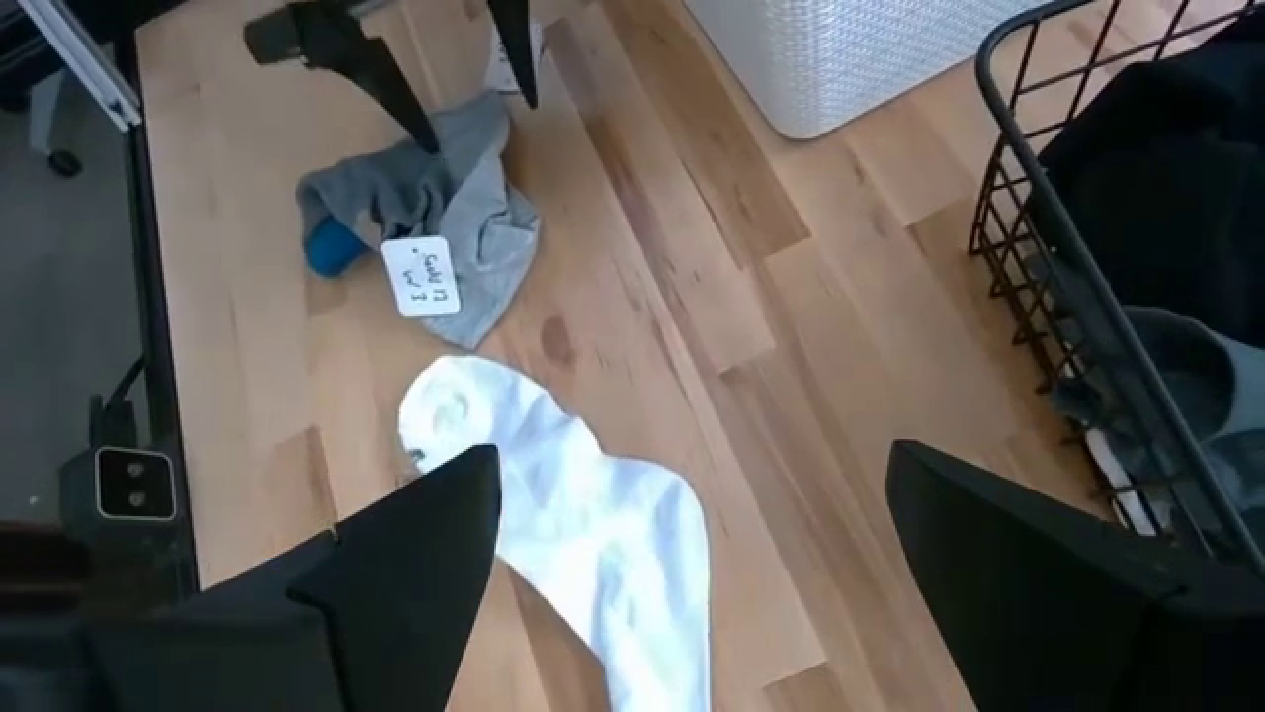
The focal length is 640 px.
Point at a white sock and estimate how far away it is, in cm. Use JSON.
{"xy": [603, 534], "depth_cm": 31.9}
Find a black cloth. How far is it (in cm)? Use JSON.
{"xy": [1153, 165], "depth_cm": 22.5}
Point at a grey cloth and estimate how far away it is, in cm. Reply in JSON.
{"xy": [423, 194], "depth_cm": 37.5}
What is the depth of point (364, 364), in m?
0.398
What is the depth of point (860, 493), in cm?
31.1
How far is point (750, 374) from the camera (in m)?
0.341
